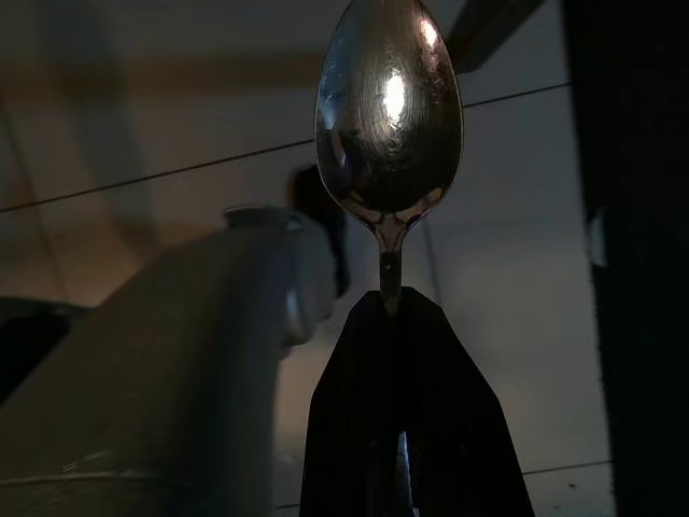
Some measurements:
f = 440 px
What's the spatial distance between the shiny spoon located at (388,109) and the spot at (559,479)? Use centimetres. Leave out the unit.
73.7

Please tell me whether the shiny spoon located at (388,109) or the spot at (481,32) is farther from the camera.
spot at (481,32)

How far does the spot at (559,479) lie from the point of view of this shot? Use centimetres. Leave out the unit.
65.9

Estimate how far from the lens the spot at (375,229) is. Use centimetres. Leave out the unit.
11.2

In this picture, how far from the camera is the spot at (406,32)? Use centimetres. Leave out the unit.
10.0

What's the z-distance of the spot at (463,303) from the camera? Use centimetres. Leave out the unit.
62.9

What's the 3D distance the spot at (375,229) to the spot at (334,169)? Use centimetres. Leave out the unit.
1.8

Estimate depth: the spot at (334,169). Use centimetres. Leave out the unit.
11.1

